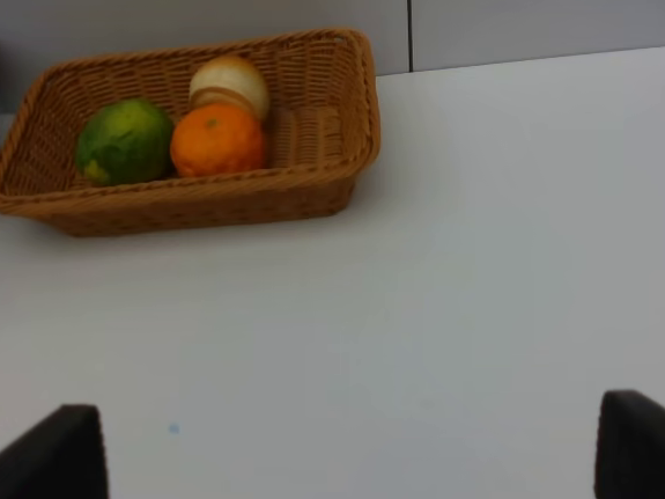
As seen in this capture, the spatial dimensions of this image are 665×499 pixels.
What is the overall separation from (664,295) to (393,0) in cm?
34.3

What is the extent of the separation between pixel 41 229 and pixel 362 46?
0.309 meters

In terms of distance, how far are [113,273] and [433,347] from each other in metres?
0.248

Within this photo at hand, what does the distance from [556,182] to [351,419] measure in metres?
0.263

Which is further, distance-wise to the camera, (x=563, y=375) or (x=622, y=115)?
(x=622, y=115)

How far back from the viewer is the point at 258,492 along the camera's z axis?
0.395 meters

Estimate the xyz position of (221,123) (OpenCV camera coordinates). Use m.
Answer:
(-0.086, -0.097, 0.538)

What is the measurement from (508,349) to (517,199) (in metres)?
0.144

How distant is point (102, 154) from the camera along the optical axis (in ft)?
1.748

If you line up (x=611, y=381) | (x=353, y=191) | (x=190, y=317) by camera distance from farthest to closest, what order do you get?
(x=353, y=191), (x=190, y=317), (x=611, y=381)

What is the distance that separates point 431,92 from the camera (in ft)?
2.165

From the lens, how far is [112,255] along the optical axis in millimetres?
544

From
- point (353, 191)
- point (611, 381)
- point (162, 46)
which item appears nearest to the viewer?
point (611, 381)

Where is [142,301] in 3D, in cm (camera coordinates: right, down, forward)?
(-13.8, 3.8, 50.7)

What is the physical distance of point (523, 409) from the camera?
41.6cm

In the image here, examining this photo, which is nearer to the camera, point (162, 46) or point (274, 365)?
point (274, 365)

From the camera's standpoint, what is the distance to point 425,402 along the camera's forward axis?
0.425 metres

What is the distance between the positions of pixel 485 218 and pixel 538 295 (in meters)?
0.083

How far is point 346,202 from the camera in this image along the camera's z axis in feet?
1.783

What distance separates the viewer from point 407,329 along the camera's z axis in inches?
18.32

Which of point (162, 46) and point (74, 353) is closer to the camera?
point (74, 353)

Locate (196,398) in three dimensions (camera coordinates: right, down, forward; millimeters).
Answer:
(-87, 95, 442)

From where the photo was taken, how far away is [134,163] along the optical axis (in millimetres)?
542
